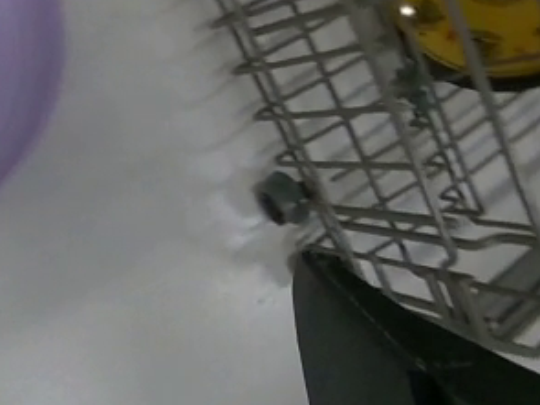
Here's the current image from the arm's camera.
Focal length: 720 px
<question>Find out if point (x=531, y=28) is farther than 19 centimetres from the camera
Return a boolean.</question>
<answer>True</answer>
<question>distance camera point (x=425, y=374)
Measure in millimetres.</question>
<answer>87 millimetres</answer>
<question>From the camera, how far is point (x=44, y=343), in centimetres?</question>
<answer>40 centimetres</answer>
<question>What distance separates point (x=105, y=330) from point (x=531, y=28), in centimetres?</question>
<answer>30 centimetres</answer>
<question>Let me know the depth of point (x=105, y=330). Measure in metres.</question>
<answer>0.42 metres</answer>
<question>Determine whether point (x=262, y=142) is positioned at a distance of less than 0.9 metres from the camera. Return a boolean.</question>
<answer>True</answer>
